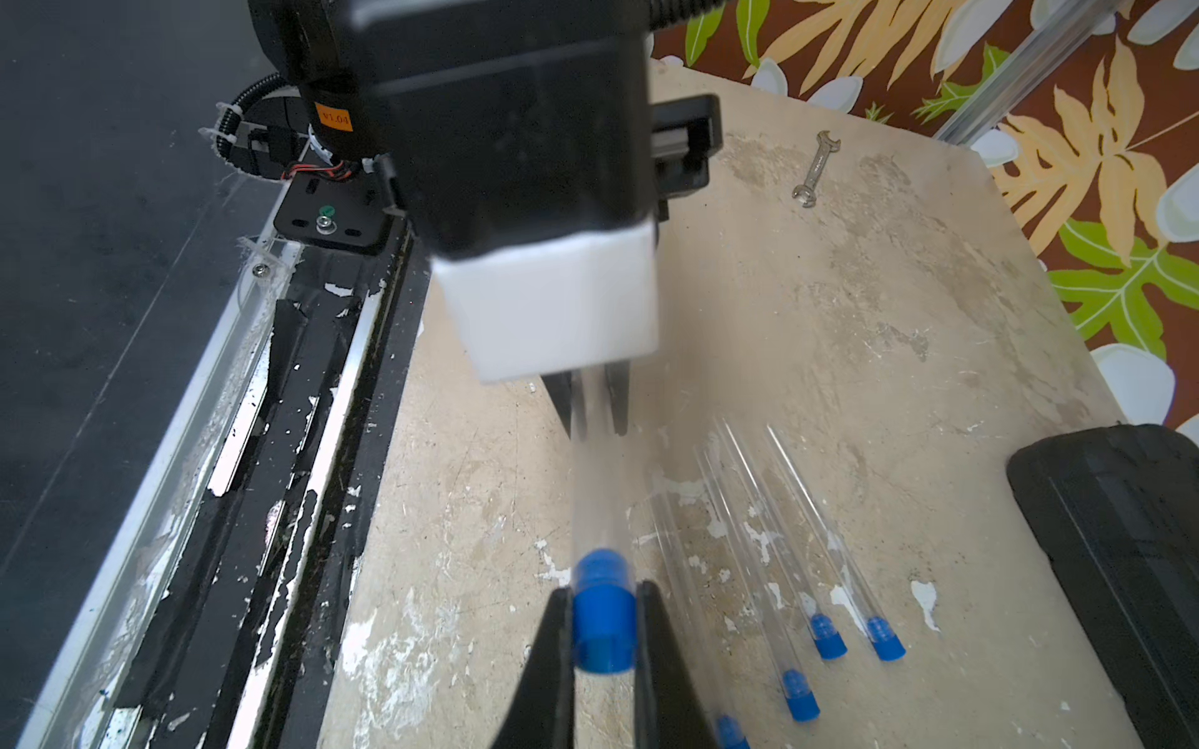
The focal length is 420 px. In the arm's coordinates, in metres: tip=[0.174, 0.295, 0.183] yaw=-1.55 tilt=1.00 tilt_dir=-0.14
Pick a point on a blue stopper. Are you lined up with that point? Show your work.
Blue stopper: pixel (606, 604)
Going straight down, the gripper lands at: (599, 612)
Gap right in the picture ~ 0.000 m
Gap up in the picture ~ 0.001 m
Picture right, in the arm's axes = (cos(yaw), sin(yaw)) = (cos(-1.55), sin(-1.55)) = (0.021, -1.000)
Picture up, in the arm's axes = (-sin(yaw), cos(yaw)) = (1.000, 0.021)
Move = gap right * picture right + gap up * picture up = 0.000 * (0.021, -1.000) + 0.001 * (1.000, 0.021) = (0.001, 0.000) m
Goal = tip + move = (0.174, 0.295) + (0.001, 0.000) = (0.175, 0.295) m
Distance to move = sqrt(0.001**2 + 0.000**2) = 0.001 m
Lined up (within 0.02 m)? 0.001 < 0.02, so yes
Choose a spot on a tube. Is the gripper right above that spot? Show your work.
Tube: pixel (884, 641)
Going straight down, the gripper lands at: (599, 612)
Gap right in the picture ~ 0.231 m
Gap up in the picture ~ -0.009 m
Picture right, in the arm's axes = (cos(yaw), sin(yaw)) = (cos(-1.55), sin(-1.55)) = (0.021, -1.000)
Picture up, in the arm's axes = (-sin(yaw), cos(yaw)) = (1.000, 0.021)
Move = gap right * picture right + gap up * picture up = 0.231 * (0.021, -1.000) + (-0.009) * (1.000, 0.021) = (-0.004, -0.231) m
Goal = tip + move = (0.174, 0.295) + (-0.004, -0.231) = (0.170, 0.064) m
Distance to move = sqrt((-0.004)**2 + (-0.231)**2) = 0.231 m
Lined up (within 0.02 m)? 0.231 >= 0.02, so no
